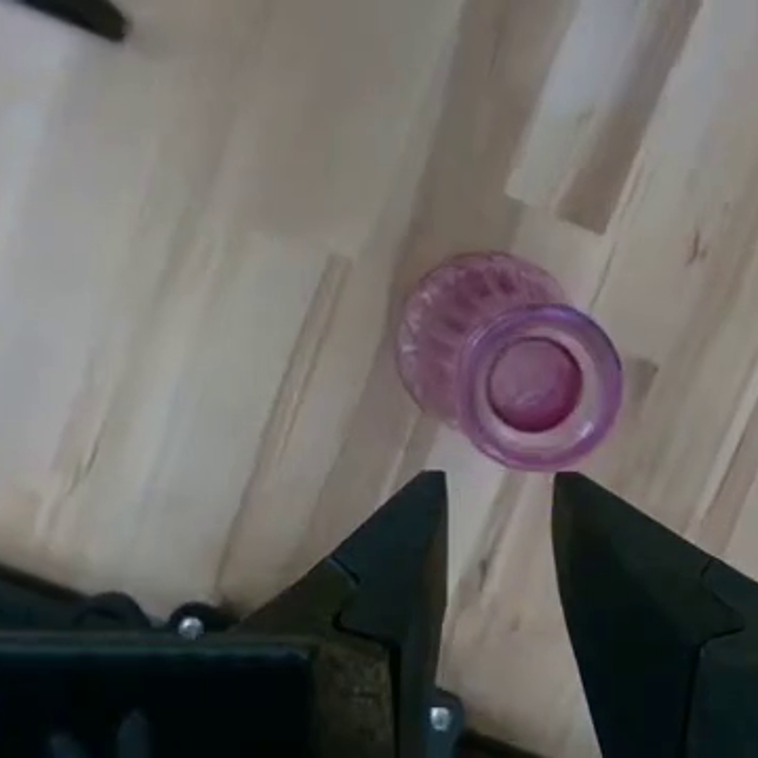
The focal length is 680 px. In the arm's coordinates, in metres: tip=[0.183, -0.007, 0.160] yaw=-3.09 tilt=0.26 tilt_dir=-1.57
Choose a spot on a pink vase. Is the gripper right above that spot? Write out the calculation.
Pink vase: at (510, 390)
Spot straight below the gripper: (493, 463)
Error right in the picture ≈ 0.003 m
Error up in the picture ≈ 0.015 m
Picture right, in the arm's axes = (cos(yaw), sin(yaw)) = (cos(-3.09), sin(-3.09)) = (-0.999, -0.052)
Picture up, in the arm's axes = (-sin(yaw), cos(yaw)) = (0.052, -0.999)
Move = error right × picture right + error up × picture up = 0.003 × (-0.999, -0.052) + 0.015 × (0.052, -0.999) = (-0.002, -0.015) m
New position = tip + move = (0.183, -0.007) + (-0.002, -0.015) = (0.181, -0.022) m
Distance to move = √((-0.002)² + (-0.015)²) = 0.015 m
Lined up (within 0.02 m)? 0.015 < 0.02, so yes
